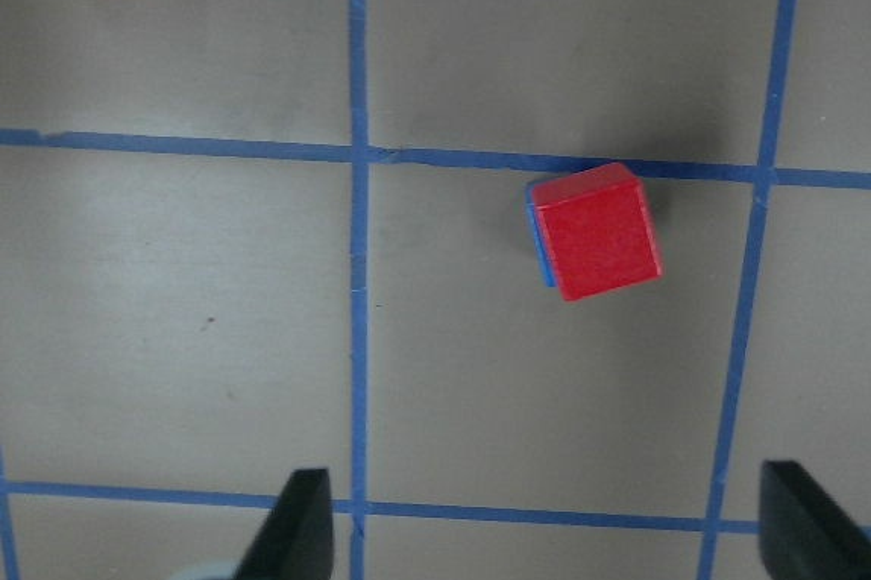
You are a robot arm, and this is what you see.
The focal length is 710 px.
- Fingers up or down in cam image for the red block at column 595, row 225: Up
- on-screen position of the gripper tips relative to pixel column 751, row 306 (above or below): Below
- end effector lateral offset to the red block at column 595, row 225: Right by 3.7 cm
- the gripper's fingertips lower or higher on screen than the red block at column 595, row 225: Lower
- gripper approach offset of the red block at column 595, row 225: 17.0 cm
